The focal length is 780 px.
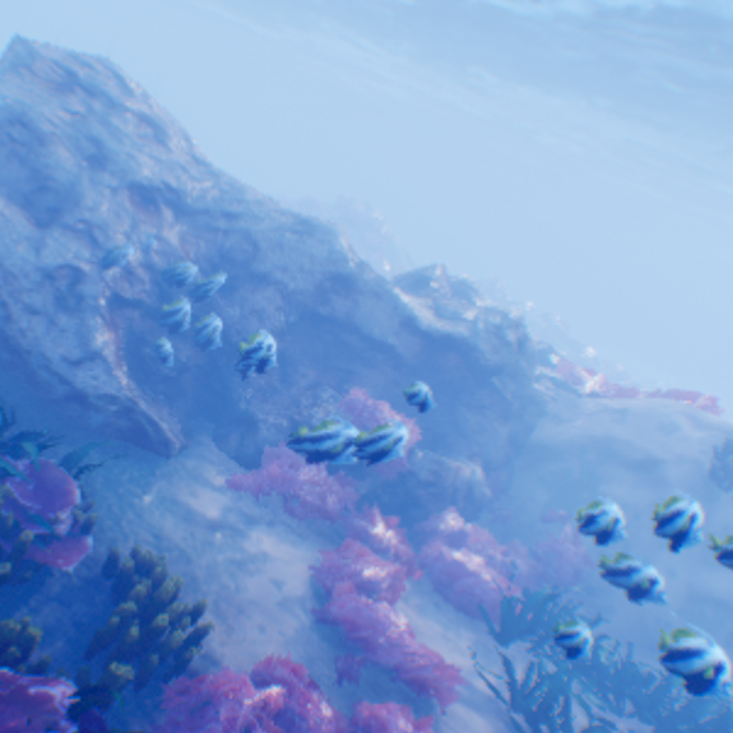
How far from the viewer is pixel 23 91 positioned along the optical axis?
1196 centimetres

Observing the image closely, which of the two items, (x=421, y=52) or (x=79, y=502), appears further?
(x=421, y=52)

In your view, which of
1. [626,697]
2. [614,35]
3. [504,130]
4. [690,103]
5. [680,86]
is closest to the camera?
[626,697]

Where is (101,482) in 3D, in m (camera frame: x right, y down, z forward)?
(-3.23, 1.41, 9.01)

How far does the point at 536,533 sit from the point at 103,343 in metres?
8.84

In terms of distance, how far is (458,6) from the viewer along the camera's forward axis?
103 feet

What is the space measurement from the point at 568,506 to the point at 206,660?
9.31 m

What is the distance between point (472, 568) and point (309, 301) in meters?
5.17

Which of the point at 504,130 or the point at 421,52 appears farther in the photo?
the point at 504,130

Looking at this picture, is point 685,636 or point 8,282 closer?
point 685,636

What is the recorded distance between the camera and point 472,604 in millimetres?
11475

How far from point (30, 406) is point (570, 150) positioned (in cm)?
5476

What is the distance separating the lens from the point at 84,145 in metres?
12.3

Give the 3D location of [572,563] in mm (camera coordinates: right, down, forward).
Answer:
(3513, 3510, 14444)

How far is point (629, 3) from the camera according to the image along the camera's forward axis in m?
24.9

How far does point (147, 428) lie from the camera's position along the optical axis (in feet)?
33.7

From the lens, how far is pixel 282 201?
1391 inches

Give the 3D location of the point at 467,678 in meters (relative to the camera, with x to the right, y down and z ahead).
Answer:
(1.19, 3.92, 9.98)

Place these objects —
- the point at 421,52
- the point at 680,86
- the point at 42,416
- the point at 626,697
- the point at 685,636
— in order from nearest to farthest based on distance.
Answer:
the point at 685,636 < the point at 42,416 < the point at 626,697 < the point at 680,86 < the point at 421,52

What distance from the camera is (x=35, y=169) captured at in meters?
11.5

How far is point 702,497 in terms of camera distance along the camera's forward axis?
15467 millimetres

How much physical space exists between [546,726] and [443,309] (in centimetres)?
859

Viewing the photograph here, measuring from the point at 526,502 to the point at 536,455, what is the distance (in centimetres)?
118
